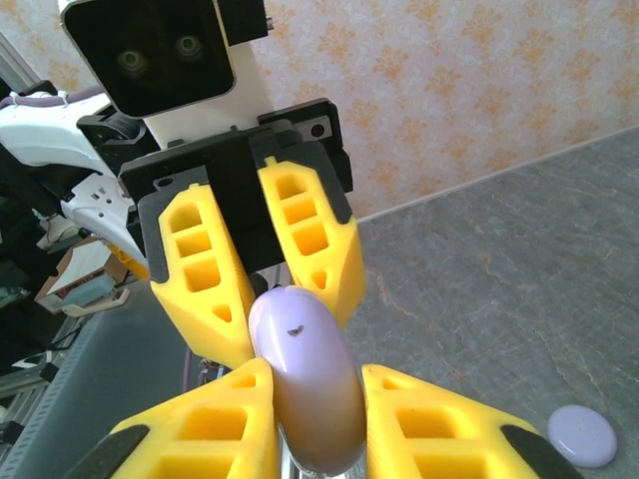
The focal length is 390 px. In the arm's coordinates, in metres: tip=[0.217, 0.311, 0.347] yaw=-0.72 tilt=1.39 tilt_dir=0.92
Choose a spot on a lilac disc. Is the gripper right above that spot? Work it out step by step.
Lilac disc: pixel (580, 433)
Where the gripper would land: (325, 382)
Error right in the picture: about 0.111 m
Error up in the picture: about 0.108 m, after correcting for the viewing angle (in raw pixels, the point is below the landing spot)
Picture right, in the arm's axes = (cos(yaw), sin(yaw)) = (cos(-0.72), sin(-0.72)) = (0.752, -0.659)
Picture up, in the arm's axes = (-sin(yaw), cos(yaw)) = (0.659, 0.752)
Move = error right * picture right + error up * picture up = 0.111 * (0.752, -0.659) + 0.108 * (0.659, 0.752) = (0.155, 0.008) m
New position = tip + move = (0.217, 0.311) + (0.155, 0.008) = (0.372, 0.319) m
Length of the move = sqrt(0.155^2 + 0.008^2) = 0.155 m
Lined up (within 0.02 m)? 0.155 >= 0.02, so no
